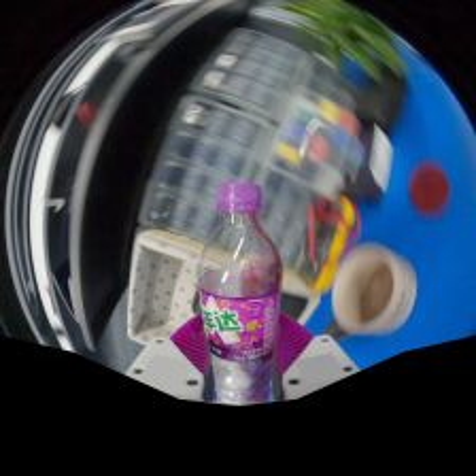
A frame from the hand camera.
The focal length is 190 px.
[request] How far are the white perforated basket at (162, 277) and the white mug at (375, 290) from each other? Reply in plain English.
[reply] Straight-line distance, the white perforated basket at (162, 277) to the white mug at (375, 290): 38.1 centimeters.
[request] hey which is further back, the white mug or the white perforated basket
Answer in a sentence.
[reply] Measured from the camera, the farther of the white mug and the white perforated basket is the white perforated basket.
